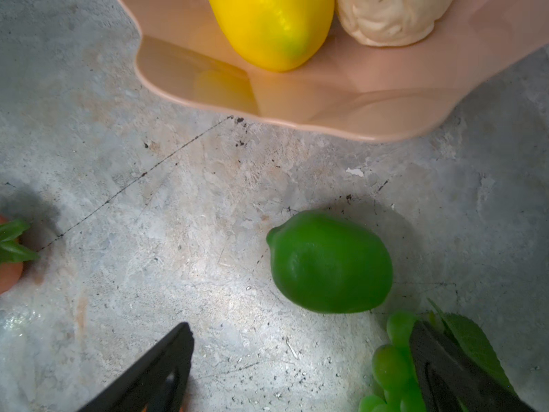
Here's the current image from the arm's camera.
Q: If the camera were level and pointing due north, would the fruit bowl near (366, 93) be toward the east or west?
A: East
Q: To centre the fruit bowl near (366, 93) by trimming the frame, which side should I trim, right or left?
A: Left
